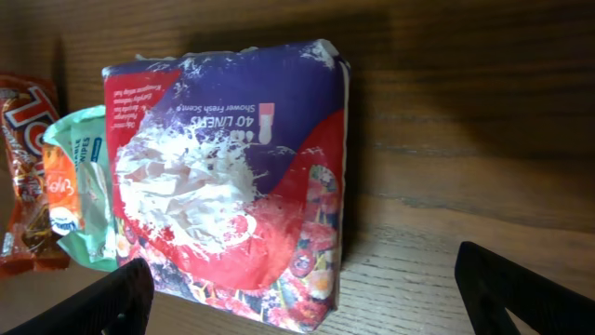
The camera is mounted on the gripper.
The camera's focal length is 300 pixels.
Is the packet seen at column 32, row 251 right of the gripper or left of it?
Left

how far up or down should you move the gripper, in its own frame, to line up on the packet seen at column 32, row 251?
4.0 inches down

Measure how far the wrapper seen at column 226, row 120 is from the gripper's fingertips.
2.6 inches

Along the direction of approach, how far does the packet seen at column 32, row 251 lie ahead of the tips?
5.0 inches

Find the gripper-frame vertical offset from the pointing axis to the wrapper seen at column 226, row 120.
1.4 inches up

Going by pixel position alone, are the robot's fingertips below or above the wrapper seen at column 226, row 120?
Below

